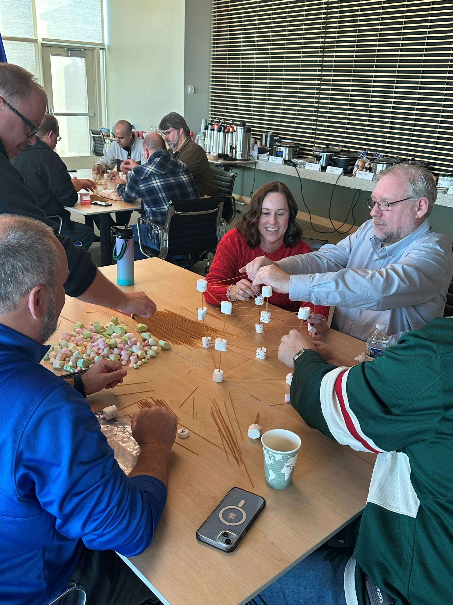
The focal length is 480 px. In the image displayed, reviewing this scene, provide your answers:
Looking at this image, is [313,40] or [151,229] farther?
[313,40]

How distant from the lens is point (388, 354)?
3.59 feet

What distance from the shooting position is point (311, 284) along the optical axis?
1882mm

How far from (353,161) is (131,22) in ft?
19.4

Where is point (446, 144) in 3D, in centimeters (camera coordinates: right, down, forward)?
(248, -178, 536)

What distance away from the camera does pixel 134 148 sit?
596 cm

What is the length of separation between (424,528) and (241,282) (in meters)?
1.33

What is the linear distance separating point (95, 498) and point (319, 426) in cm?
62

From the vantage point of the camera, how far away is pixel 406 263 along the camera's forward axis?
79.0 inches

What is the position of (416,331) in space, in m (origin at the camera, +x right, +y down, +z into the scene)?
(0.43, 0.07, 1.08)

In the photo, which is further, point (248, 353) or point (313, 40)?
point (313, 40)

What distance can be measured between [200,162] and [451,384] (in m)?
4.49

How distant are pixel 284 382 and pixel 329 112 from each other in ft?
19.2

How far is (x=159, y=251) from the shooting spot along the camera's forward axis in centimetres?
415

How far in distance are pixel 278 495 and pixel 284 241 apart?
1.70 meters

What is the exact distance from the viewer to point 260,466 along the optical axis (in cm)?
127

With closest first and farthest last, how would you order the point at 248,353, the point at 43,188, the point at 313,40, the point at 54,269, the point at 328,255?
the point at 54,269
the point at 248,353
the point at 328,255
the point at 43,188
the point at 313,40

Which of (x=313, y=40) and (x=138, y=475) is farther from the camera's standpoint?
(x=313, y=40)

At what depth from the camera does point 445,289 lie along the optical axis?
2.12 metres

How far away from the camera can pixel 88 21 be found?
975cm

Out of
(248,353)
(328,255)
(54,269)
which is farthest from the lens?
(328,255)

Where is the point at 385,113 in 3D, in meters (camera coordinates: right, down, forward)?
(1.97, -2.34, 5.91)

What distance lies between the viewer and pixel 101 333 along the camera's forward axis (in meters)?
1.91
